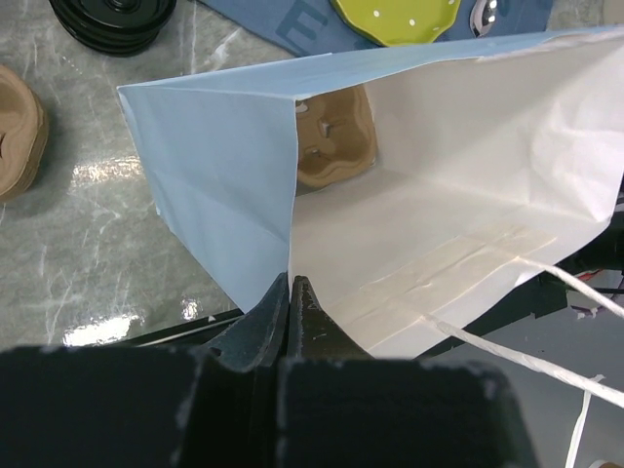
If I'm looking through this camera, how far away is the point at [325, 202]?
0.351 metres
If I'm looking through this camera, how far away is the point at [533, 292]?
0.534 metres
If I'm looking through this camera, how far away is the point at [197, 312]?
0.387 metres
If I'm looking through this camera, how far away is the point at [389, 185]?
0.347 metres
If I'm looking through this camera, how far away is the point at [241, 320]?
0.096 metres
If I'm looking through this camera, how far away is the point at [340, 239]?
0.293 metres
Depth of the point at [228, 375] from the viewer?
0.042 metres
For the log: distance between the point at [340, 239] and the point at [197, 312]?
0.183 metres
